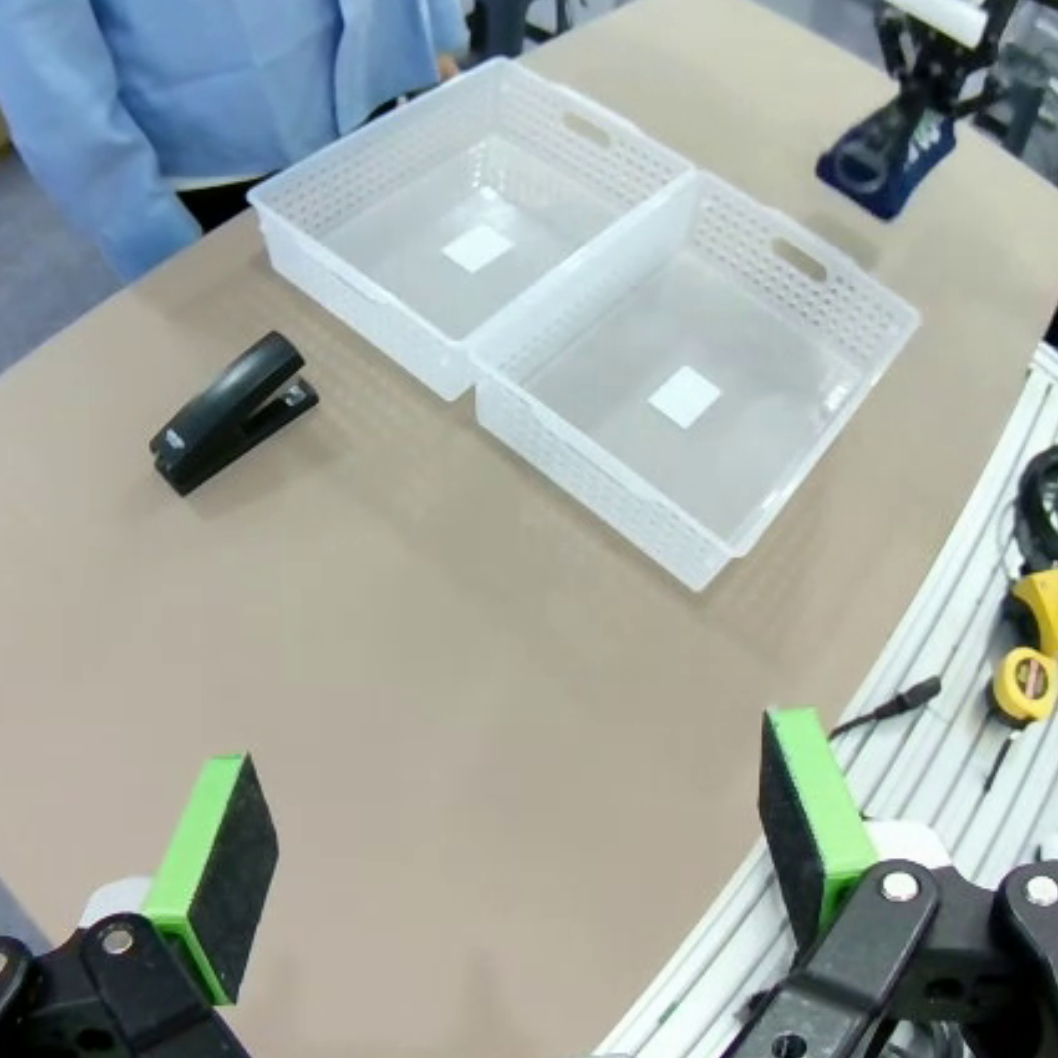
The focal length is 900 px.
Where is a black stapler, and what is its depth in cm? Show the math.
Position in the image: (255, 397)
Edge pixels: (155, 467), (303, 361)
Span in the image = √((303 − 155)² + (467 − 361)²) = 182 px
Real span ≈ 11.8 cm
Distance from the camera = focal length × real span / span in the image = 900 × 11.8 / 182 = 58.4 cm
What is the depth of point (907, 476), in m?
0.626
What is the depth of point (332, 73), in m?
0.738
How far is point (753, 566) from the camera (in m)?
0.579
